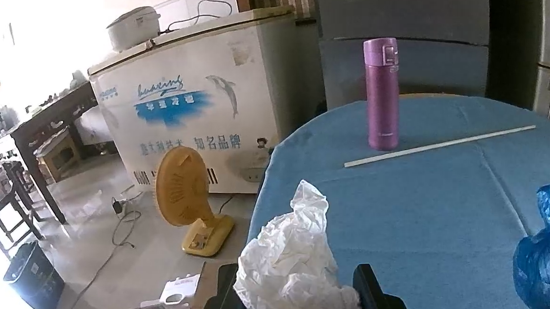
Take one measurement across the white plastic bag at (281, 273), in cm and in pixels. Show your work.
Real size ≈ 3.5 cm
Edges: (235, 289), (333, 257)
Apparent size = √((333 - 235)² + (289 - 257)²) = 103 px
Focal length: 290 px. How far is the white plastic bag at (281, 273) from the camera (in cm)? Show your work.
Distance = focal length × real size / apparent size = 290 × 3.5 / 103 = 9.9 cm
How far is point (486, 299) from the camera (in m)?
0.279
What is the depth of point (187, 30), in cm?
96.8
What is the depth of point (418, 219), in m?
0.402
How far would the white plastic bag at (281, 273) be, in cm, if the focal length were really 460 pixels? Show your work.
Distance = focal length × real size / apparent size = 460 × 3.5 / 103 = 15.6 cm
